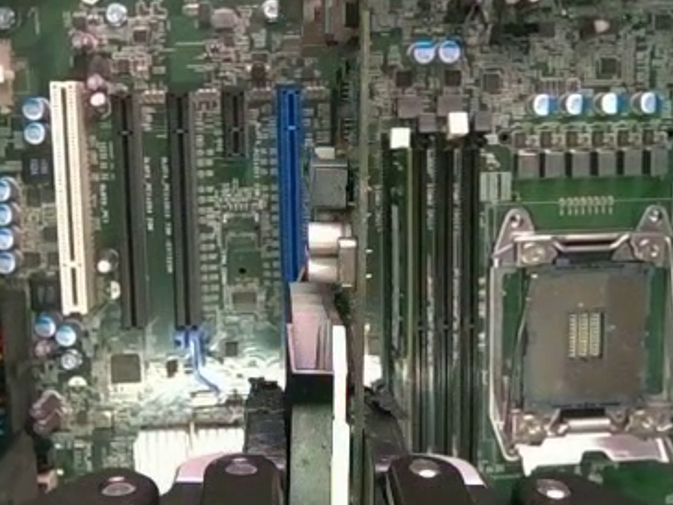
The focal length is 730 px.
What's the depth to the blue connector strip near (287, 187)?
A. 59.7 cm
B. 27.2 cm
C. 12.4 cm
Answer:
B.
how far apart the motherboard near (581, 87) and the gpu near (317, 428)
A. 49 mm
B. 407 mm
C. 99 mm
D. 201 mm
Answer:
D.
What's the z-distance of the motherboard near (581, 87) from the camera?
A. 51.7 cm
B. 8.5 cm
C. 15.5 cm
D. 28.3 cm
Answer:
D.
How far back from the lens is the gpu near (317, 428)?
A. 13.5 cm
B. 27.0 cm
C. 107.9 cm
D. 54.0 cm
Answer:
A.
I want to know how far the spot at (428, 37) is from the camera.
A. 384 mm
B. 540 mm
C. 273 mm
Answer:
C.
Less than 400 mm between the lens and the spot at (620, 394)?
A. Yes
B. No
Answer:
A.
